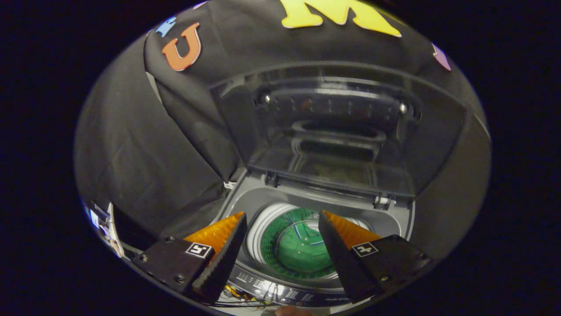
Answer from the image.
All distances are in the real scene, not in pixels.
Give me the direct distance from the spot at pixel (175, 208) to the spot at pixel (363, 222).
approximately 125.9 centimetres
What's the z-distance of the spot at pixel (175, 208) from the camera?
approximately 82.5 centimetres
How far is the spot at pixel (334, 219) from where the picture was taken?
approximately 12.2 centimetres
What is the distance between the camera and the spot at pixel (361, 231)?
approximately 9.2 centimetres
How far is the spot at pixel (216, 187) from me, looking through this camera?
approximately 105.4 centimetres
